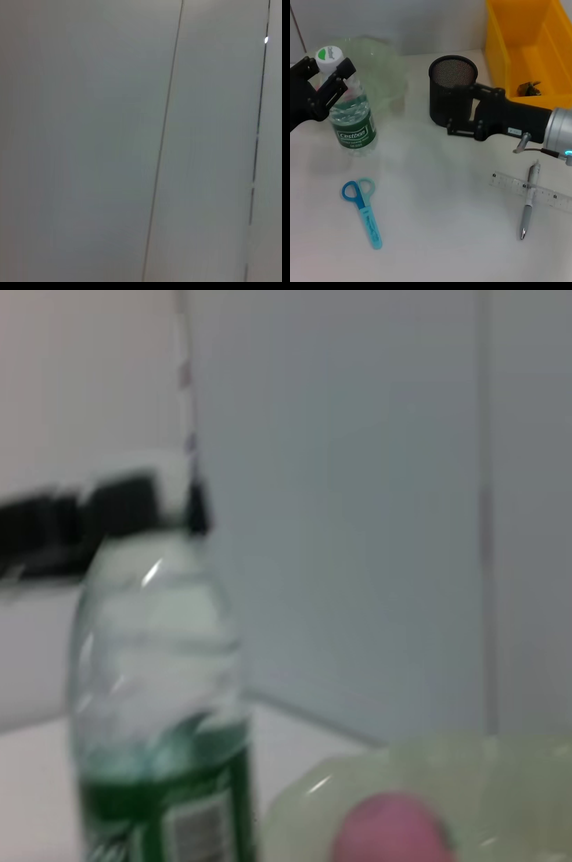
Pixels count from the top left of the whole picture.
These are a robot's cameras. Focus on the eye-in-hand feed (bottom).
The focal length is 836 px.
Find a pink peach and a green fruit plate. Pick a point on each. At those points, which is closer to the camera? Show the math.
Pink peach: at (396, 840), depth ≈ 39.2 cm
Green fruit plate: at (550, 781), depth ≈ 46.7 cm
Comparison: 39.2 < 46.7
Answer: pink peach
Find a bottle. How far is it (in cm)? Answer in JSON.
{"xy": [155, 751], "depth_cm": 28.2}
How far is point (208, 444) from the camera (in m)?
0.80
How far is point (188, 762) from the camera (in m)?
0.28
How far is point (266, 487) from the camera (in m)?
0.73
